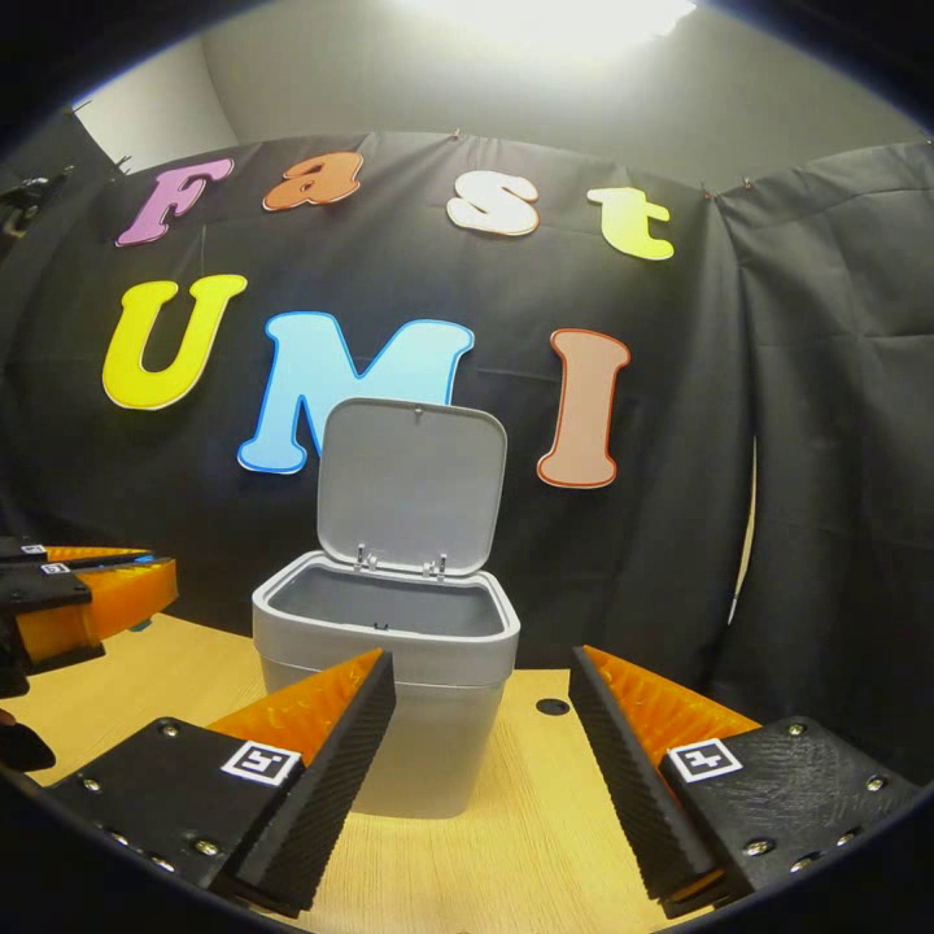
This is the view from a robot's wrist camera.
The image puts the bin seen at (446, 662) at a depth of 0.248 metres.
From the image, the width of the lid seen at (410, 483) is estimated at 0.200 metres.
